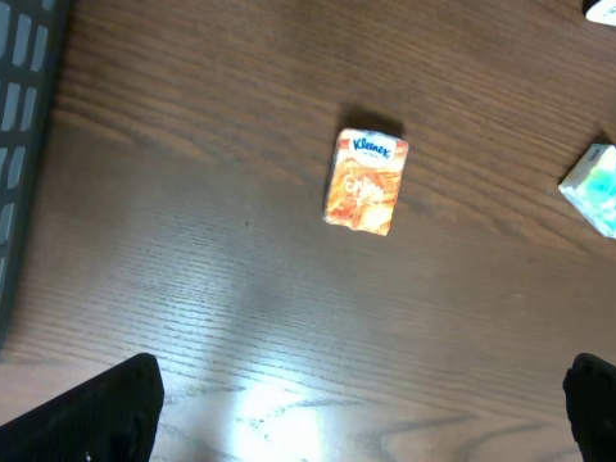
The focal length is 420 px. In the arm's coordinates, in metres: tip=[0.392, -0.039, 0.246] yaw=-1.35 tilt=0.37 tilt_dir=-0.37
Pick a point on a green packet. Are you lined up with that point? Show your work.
Green packet: pixel (603, 186)
Spot straight below the gripper: (293, 226)
Gap right in the picture: about 0.260 m
Gap up in the picture: about 0.035 m
Picture right, in the arm's axes = (cos(yaw), sin(yaw)) = (cos(-1.35), sin(-1.35)) = (0.219, -0.976)
Picture up, in the arm's axes = (-sin(yaw), cos(yaw)) = (0.976, 0.219)
Move = gap right * picture right + gap up * picture up = 0.260 * (0.219, -0.976) + 0.035 * (0.976, 0.219) = (0.091, -0.246) m
New position = tip + move = (0.392, -0.039) + (0.091, -0.246) = (0.483, -0.285) m
Length of the move = sqrt(0.091^2 + (-0.246)^2) = 0.262 m
Lined up (within 0.02 m)? 0.262 >= 0.02, so no
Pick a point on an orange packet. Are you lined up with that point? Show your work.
Orange packet: pixel (372, 153)
Spot straight below the gripper: (293, 226)
Gap right in the picture: about 0.056 m
Gap up in the picture: about 0.059 m
Picture right, in the arm's axes = (cos(yaw), sin(yaw)) = (cos(-1.35), sin(-1.35)) = (0.219, -0.976)
Picture up, in the arm's axes = (-sin(yaw), cos(yaw)) = (0.976, 0.219)
Move = gap right * picture right + gap up * picture up = 0.056 * (0.219, -0.976) + 0.059 * (0.976, 0.219) = (0.070, -0.042) m
New position = tip + move = (0.392, -0.039) + (0.070, -0.042) = (0.462, -0.081) m
Length of the move = sqrt(0.070^2 + (-0.042)^2) = 0.082 m
Lined up (within 0.02 m)? 0.082 >= 0.02, so no
